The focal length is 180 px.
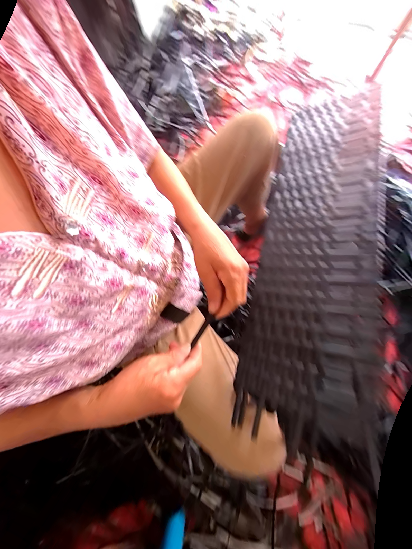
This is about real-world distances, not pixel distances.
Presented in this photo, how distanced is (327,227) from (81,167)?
1.228ft

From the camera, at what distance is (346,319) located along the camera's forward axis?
0.871 ft

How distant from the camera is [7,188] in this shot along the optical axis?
12.4 centimetres

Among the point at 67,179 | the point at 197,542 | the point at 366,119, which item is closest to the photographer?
the point at 67,179

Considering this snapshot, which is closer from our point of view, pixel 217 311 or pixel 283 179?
pixel 217 311

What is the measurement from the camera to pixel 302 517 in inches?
22.59

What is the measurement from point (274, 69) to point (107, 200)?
72.78 inches

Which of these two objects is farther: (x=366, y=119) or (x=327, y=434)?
(x=327, y=434)

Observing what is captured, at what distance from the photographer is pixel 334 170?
1.198 ft

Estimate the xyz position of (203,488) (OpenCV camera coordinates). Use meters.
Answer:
(-0.010, 0.704, 0.592)

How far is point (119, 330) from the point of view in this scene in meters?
0.208

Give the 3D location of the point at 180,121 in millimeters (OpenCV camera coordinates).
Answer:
(-146, -894, 1049)

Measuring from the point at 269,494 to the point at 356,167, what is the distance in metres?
0.979

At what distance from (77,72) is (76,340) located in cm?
24.7

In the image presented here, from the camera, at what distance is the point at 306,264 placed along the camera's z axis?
1.060ft

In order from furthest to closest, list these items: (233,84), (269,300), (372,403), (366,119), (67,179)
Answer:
1. (233,84)
2. (366,119)
3. (269,300)
4. (372,403)
5. (67,179)

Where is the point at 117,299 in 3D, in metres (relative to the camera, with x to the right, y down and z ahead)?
(-0.095, 0.026, 0.194)

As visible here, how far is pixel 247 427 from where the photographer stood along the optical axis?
293 mm

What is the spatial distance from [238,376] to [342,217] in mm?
337

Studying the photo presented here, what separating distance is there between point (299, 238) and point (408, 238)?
35.38 inches

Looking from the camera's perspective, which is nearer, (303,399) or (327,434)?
(303,399)

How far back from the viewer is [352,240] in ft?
1.005

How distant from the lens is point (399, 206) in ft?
2.890
